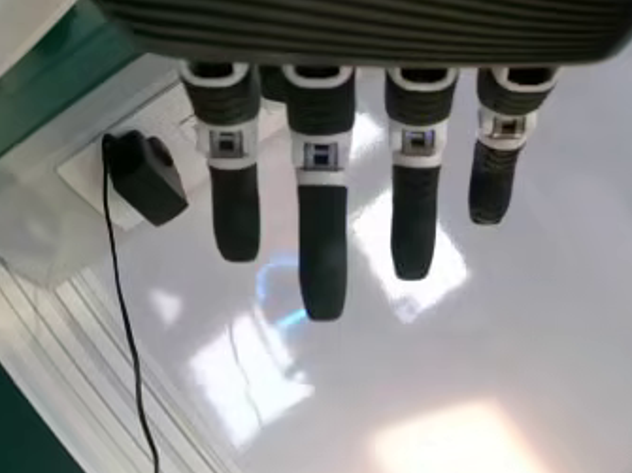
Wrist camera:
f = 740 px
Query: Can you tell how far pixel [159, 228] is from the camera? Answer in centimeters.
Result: 54.0 cm.
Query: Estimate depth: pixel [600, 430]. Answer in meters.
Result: 0.577 m.
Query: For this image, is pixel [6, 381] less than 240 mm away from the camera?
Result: No.
